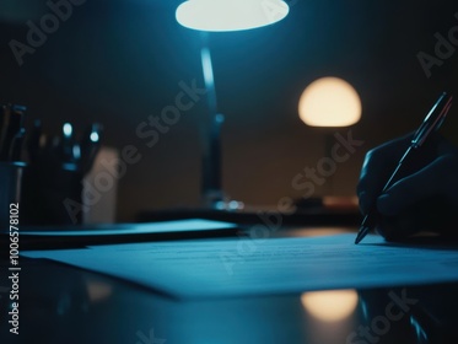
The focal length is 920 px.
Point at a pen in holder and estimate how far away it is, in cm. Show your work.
Pixel: (58, 176)
Edge pixels: (43, 224), (71, 125)
Span in pixels = sqrt((71 - 43)^2 + (224 - 125)^2) = 103 px
True span ≈ 12.5 cm
Distance = focal length * true span / span in pixels = 920 * 12.5 / 103 = 111.7 cm
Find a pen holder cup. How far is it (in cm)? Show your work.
Pixel: (52, 195)
Edge pixels: (22, 197), (81, 193)
Span in pixels = sqrt((81 - 22)^2 + (197 - 193)^2) = 59 px
True span ≈ 7.2 cm
Distance = focal length * true span / span in pixels = 920 * 7.2 / 59 = 112.3 cm
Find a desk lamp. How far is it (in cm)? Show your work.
Pixel: (329, 111)
Edge pixels: (323, 204), (332, 76)
Span in pixels = sqrt((332 - 323)^2 + (204 - 76)^2) = 128 px
True span ≈ 32.1 cm
Distance = focal length * true span / span in pixels = 920 * 32.1 / 128 = 230.7 cm
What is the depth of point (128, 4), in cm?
230.7
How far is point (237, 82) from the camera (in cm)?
246.2
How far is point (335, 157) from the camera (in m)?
2.507
